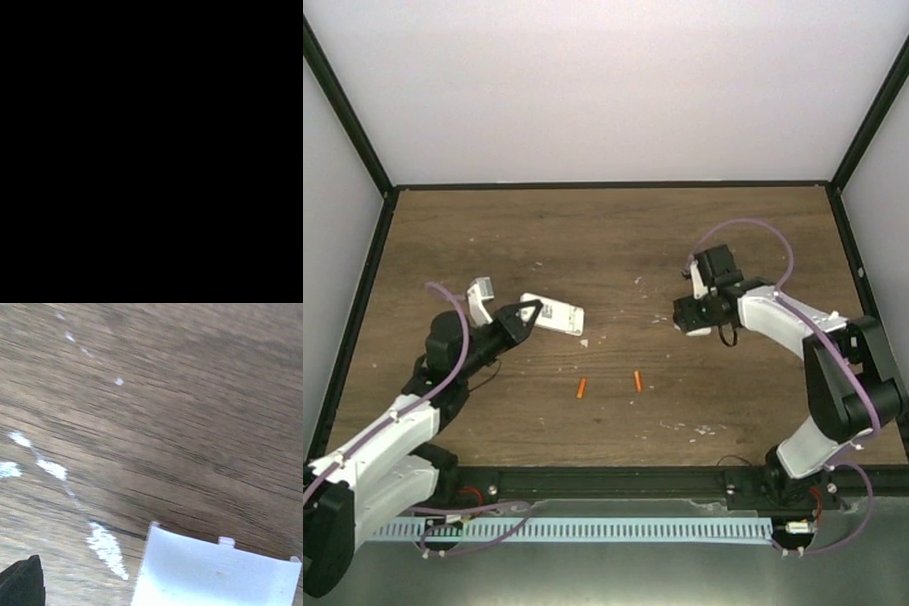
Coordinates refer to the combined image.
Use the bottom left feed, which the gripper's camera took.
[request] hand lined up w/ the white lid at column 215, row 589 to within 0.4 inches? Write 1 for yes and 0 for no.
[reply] 0
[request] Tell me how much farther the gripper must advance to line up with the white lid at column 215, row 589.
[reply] 1.9 centimetres
